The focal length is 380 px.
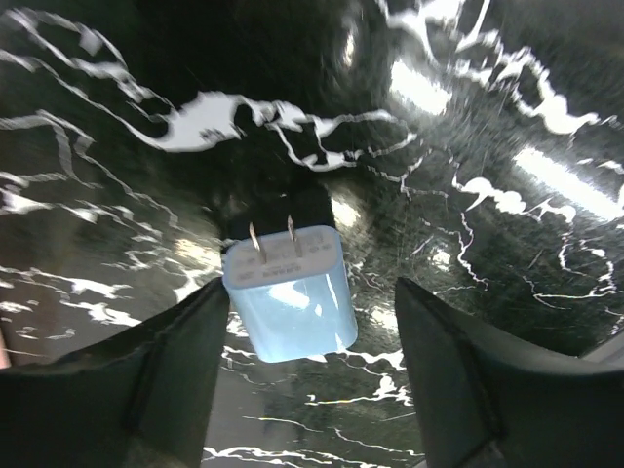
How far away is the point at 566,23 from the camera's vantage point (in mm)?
109

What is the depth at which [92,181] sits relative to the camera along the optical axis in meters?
0.13

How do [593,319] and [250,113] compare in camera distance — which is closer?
[250,113]

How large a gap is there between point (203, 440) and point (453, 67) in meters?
0.14

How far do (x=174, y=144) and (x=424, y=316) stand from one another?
9.3 centimetres

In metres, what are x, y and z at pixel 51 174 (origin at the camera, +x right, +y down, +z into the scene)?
(-0.087, -0.021, 0.124)

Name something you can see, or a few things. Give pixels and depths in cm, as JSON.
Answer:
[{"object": "light-blue two-pin plug adapter", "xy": [292, 292], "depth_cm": 12.3}]

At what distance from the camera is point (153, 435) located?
0.265 feet

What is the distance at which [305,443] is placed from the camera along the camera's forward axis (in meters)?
0.25

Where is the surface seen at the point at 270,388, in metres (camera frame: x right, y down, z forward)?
(-0.025, 0.083, 0.210)

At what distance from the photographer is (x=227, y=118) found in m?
0.12

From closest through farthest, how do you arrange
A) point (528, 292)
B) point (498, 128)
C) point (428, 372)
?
point (428, 372) → point (498, 128) → point (528, 292)

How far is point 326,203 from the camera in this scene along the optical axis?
14.0cm

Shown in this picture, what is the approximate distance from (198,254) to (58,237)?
0.166ft

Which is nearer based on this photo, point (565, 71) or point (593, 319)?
point (565, 71)

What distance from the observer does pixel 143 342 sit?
86 mm

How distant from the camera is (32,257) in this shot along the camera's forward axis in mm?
144
